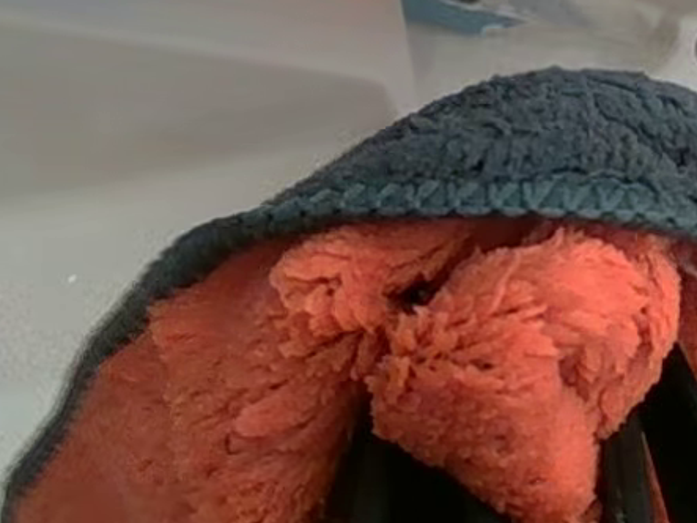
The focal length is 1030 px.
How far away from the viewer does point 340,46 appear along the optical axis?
45.7 centimetres

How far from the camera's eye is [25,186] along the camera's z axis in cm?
45.2

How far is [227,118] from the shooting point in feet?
1.499

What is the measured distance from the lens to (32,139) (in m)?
0.429

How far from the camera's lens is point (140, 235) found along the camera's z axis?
0.481m

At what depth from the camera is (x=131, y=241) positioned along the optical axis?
48.0 centimetres

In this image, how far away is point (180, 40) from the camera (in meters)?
0.409

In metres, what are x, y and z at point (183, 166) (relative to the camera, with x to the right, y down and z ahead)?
(-0.073, -0.041, 0.475)

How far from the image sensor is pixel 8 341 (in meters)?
0.455

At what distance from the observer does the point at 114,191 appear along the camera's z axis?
473 mm
